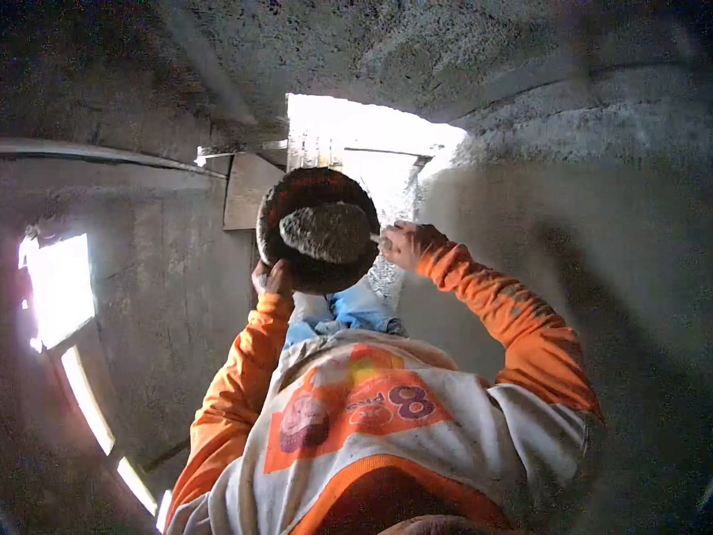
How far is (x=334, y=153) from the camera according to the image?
1155 mm

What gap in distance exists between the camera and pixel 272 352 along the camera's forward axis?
396 millimetres

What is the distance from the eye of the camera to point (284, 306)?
441 mm

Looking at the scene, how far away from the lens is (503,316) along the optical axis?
1.154ft

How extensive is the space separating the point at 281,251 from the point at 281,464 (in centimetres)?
37.0

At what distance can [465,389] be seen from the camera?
9.64 inches

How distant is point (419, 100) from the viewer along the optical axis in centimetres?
72.0

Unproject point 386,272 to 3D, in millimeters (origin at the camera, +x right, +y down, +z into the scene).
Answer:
(200, 33, 1840)

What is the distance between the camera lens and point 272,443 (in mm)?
215

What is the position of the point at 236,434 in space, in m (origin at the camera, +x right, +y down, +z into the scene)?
(-0.144, 0.202, 0.264)

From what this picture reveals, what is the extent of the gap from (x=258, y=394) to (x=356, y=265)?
27.8cm

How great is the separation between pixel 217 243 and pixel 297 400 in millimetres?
1437

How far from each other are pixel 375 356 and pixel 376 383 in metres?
0.07

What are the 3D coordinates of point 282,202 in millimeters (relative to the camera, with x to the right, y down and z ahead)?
(-136, -122, 486)

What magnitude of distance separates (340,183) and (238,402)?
437 millimetres

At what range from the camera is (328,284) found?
49.7 centimetres

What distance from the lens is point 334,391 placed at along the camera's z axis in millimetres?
282
